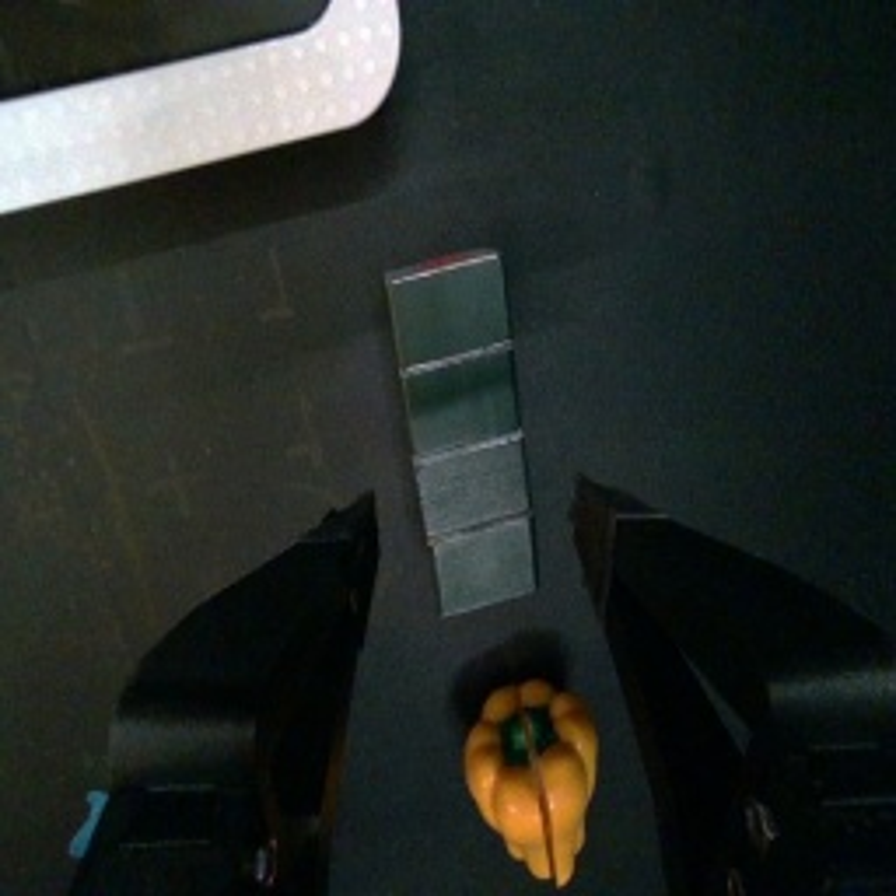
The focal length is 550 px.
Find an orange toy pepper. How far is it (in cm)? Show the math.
Location: (526, 771)
Opposite edges: (463, 766), (593, 792)
Apparent size = √((593 - 463)² + (792 - 766)²) = 133 px
Physical size ≈ 5.0 cm
Distance = focal length · physical size / apparent size = 550 · 5.0 / 133 = 20.7 cm
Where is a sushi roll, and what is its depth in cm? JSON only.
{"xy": [460, 428], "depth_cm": 17.7}
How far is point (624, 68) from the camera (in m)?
0.196
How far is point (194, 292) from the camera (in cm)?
19.4
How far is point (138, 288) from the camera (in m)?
0.191
